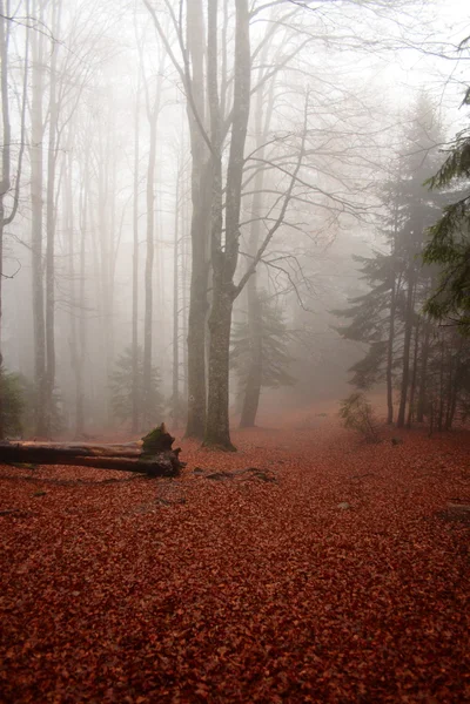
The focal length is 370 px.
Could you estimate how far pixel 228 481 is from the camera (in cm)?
555

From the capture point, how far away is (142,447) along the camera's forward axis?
222 inches

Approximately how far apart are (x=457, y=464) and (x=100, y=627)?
771cm

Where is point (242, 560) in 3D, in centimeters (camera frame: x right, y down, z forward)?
(7, 187, 335)

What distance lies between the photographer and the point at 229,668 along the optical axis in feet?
7.27

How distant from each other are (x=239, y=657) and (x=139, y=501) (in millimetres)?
2484

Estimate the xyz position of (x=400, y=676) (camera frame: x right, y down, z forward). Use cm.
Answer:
(97, 191, 221)

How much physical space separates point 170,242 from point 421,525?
17.7 metres

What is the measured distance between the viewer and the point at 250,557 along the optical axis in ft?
11.2

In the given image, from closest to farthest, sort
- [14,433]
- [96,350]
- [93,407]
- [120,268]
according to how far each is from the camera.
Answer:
[14,433] < [93,407] < [96,350] < [120,268]

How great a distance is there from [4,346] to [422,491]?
39.6 meters

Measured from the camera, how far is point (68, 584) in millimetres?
2820

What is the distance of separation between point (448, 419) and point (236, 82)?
1051 centimetres

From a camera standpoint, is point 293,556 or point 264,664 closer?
point 264,664

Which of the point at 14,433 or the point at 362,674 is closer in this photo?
the point at 362,674

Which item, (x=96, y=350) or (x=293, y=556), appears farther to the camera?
(x=96, y=350)

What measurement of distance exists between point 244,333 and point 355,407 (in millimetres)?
7802

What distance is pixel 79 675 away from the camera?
209 centimetres

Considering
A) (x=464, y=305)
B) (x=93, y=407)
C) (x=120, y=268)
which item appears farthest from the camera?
(x=120, y=268)

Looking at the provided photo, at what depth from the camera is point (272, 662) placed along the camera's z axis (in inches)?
89.6

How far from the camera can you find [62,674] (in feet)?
6.83

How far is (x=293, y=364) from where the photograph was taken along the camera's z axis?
24.8 m

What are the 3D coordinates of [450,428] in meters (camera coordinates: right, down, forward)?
(6.41, 2.29, 11.14)
